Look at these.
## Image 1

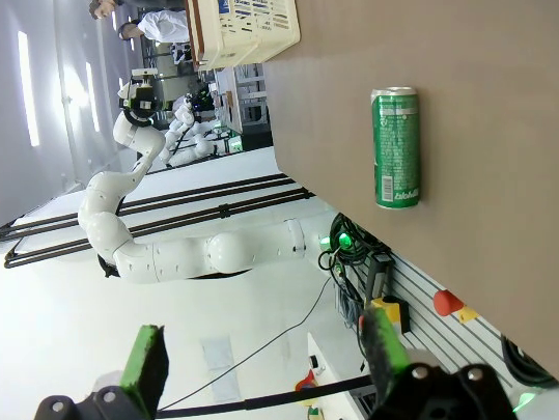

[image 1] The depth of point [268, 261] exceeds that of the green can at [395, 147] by 61 cm.
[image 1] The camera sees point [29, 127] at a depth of 262 cm.
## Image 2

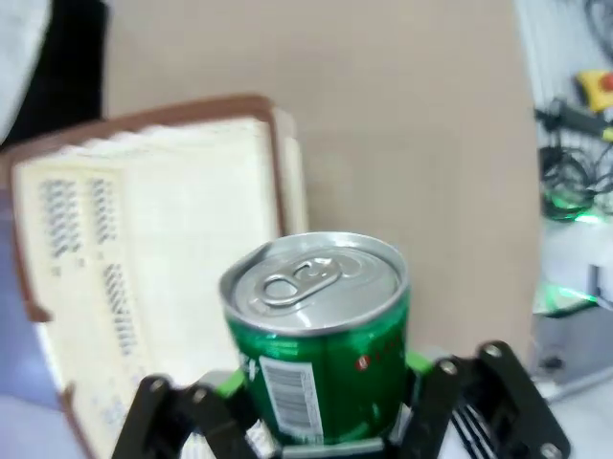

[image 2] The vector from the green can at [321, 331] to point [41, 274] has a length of 30 cm.
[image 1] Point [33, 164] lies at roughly 265 cm from the camera.
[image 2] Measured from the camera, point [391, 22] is 38 cm away.
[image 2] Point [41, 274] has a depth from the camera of 25 cm.
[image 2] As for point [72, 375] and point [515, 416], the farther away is point [72, 375].
